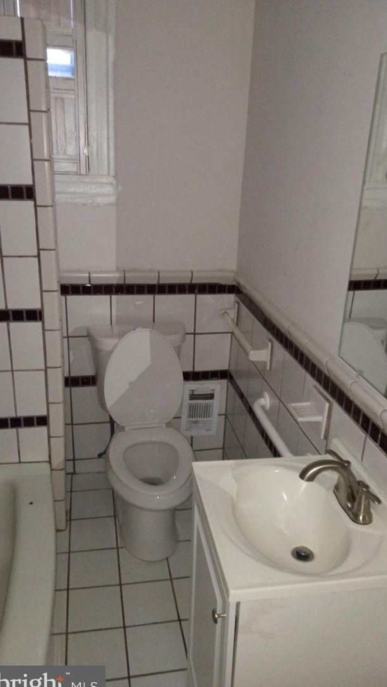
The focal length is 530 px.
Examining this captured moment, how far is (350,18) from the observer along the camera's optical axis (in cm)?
131

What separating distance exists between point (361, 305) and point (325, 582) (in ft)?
2.11

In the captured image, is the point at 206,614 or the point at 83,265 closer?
the point at 206,614

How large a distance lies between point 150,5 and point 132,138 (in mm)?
491

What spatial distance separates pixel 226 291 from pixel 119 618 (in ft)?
4.68

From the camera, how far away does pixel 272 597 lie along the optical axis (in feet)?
3.34

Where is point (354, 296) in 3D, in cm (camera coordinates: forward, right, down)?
(135, 41, -12)

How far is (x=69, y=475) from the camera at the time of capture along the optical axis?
2705 mm

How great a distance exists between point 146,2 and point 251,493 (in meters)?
1.86

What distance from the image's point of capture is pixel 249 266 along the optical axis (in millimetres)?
2265

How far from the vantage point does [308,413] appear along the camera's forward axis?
1551 mm

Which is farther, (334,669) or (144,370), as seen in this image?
(144,370)

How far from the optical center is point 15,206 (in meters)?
1.85

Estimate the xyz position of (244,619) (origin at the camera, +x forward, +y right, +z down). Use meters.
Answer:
(1.04, 0.10, 0.53)

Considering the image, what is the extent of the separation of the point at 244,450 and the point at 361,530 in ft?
4.06

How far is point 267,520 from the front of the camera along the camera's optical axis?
1329 mm

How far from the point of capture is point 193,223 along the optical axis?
2.38 metres

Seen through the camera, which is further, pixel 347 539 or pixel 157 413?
pixel 157 413

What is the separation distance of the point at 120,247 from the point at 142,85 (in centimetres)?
66

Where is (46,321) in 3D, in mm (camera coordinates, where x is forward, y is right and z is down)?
(2015, -556, -85)

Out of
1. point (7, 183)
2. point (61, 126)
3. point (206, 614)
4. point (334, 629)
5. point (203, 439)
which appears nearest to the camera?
point (334, 629)

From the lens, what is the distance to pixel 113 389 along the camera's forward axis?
7.40 feet

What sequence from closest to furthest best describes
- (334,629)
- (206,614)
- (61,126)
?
1. (334,629)
2. (206,614)
3. (61,126)
